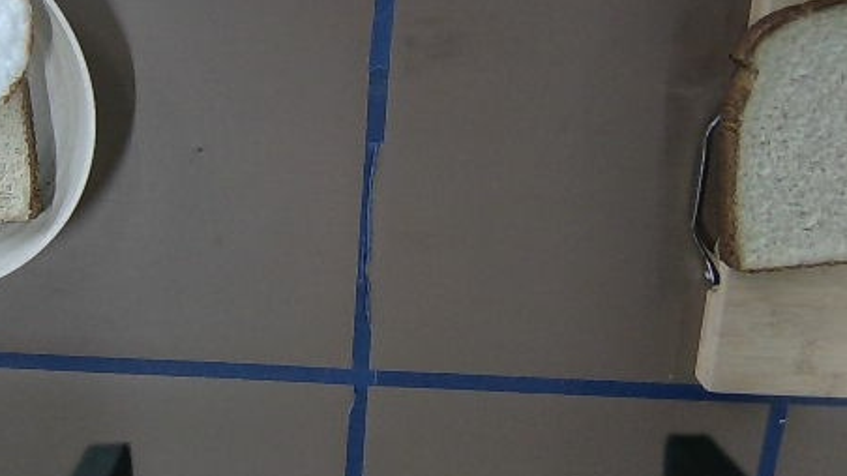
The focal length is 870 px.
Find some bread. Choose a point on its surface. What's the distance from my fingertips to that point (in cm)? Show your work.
Where the fingertips would meet: at (392, 458), depth ~ 16.0 cm
Bread: at (821, 117), depth ~ 42.5 cm
Forward = object depth - fingertip depth = 42.5 - 16.0 = 26.5 cm
Right of the fingertips ~ 22.9 cm
Down from the fingertips ~ -7.1 cm
Straight-line distance = sqrt(forward**2 + right**2 + down**2) = sqrt(26.5**2 + 22.9**2 + (-7.1)**2) = 35.7 cm
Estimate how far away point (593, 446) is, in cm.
50.1
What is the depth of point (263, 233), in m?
0.474
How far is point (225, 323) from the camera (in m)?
0.487
